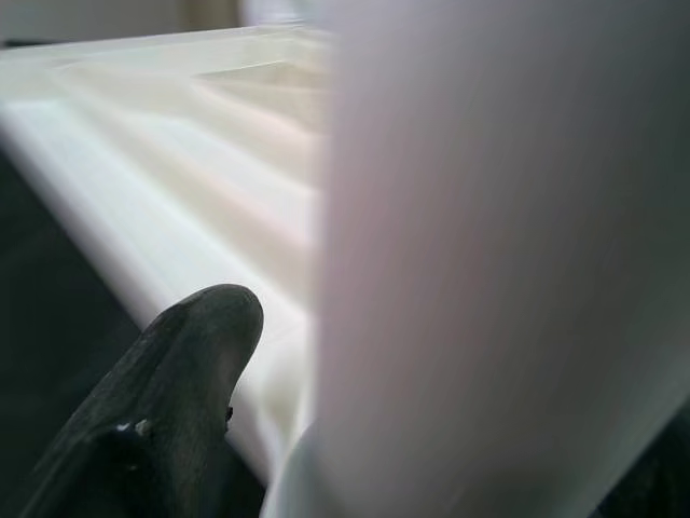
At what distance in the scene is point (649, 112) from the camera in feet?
0.267

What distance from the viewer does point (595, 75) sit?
94mm

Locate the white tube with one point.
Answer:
(496, 259)

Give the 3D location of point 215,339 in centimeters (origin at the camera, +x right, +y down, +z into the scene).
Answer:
(-2.2, 1.4, 7.3)

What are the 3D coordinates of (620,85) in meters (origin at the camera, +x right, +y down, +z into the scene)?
(0.055, -0.034, 0.088)

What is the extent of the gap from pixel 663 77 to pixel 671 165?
0.064ft

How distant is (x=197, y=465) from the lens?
2.61 inches

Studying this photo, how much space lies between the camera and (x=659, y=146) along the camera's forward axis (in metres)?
0.079

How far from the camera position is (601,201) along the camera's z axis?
8.8 centimetres

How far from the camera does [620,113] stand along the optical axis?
0.281ft

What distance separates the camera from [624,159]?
84 millimetres

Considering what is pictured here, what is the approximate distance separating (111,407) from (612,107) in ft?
0.341

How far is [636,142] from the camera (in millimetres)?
82
